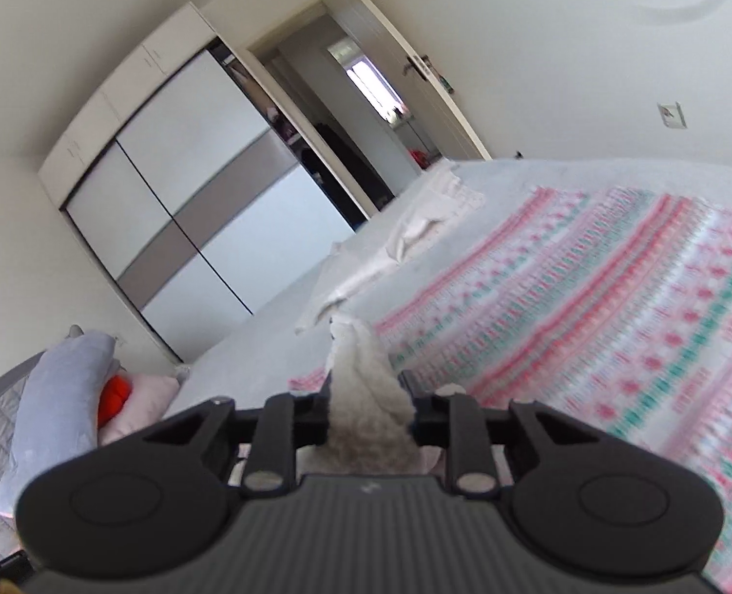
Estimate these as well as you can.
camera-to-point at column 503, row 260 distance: 503 mm
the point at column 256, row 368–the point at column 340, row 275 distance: 353 mm
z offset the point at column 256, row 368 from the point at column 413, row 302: 293 mm
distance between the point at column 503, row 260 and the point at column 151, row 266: 2375 mm
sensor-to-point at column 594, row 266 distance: 340 mm
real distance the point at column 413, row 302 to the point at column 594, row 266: 321 mm
